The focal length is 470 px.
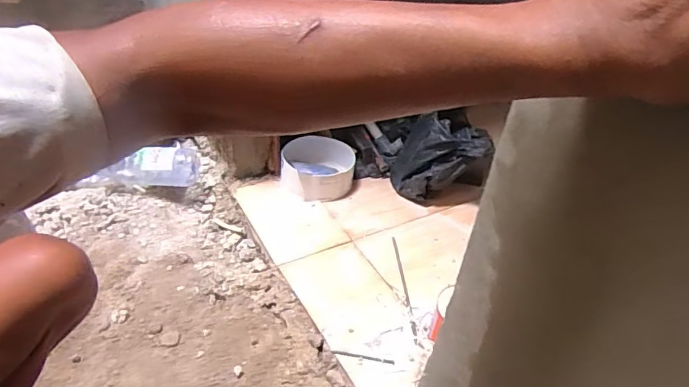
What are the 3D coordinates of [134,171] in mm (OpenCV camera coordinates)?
(-493, -52, 1106)

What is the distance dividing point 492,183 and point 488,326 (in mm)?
129

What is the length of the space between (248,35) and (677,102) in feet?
0.678

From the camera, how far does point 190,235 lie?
1062mm

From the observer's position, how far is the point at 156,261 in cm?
97.5

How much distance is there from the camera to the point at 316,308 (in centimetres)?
86.6

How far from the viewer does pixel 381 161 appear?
1237mm

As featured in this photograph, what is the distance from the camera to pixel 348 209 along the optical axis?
43.74 inches

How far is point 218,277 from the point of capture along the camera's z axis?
3.132 feet

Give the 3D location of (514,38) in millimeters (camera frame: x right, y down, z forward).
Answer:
(82, -75, 226)

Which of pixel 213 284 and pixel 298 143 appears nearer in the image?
pixel 213 284

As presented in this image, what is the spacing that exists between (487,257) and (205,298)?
67.0cm

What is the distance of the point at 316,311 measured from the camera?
860 millimetres

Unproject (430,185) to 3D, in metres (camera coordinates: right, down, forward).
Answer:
(0.201, -0.018, 1.099)

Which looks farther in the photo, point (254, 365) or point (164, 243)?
point (164, 243)

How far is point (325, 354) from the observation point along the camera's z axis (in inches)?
31.14

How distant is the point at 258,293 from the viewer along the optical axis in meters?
0.924

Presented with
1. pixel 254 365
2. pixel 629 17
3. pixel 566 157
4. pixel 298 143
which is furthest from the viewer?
pixel 298 143

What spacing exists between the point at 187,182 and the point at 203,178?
76mm

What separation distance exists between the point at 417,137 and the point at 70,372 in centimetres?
83.9

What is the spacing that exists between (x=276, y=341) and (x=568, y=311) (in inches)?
24.56

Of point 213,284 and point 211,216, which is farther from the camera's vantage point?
point 211,216

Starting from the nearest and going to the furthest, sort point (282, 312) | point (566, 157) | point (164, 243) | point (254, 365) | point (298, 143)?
point (566, 157), point (254, 365), point (282, 312), point (164, 243), point (298, 143)
